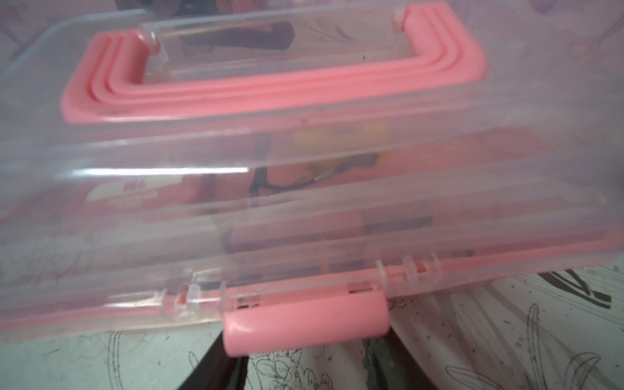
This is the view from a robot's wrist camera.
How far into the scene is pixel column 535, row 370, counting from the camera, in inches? 4.7 in
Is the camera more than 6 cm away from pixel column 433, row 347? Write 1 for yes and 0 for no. 1
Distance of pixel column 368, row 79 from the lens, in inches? 2.7 in
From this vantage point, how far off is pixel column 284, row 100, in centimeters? 6.4 cm
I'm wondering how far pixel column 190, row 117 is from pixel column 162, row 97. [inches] 0.4 in
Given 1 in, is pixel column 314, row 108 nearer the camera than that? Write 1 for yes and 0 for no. 0
